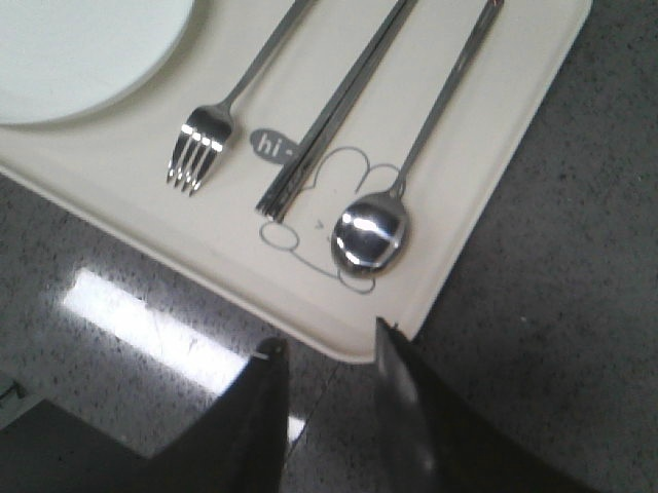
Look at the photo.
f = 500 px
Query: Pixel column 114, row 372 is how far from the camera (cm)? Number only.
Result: 25.8
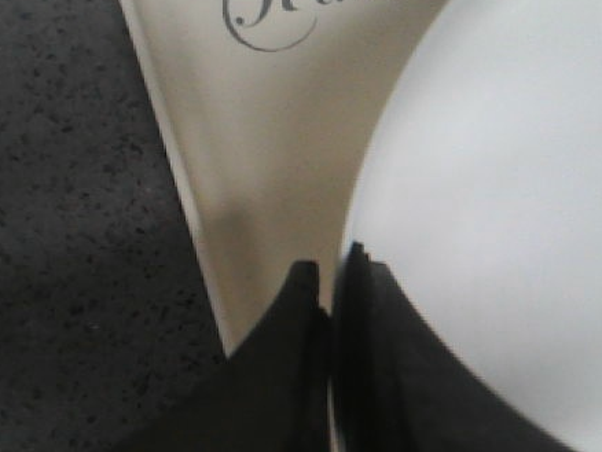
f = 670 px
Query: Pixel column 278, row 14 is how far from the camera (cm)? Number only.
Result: 19.8
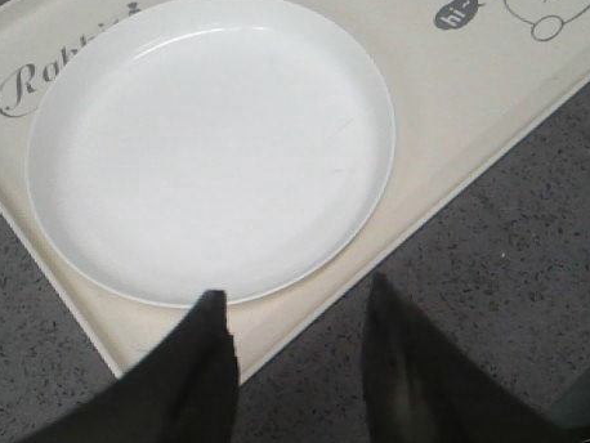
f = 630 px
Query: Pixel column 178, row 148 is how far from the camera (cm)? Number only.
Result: 33.4
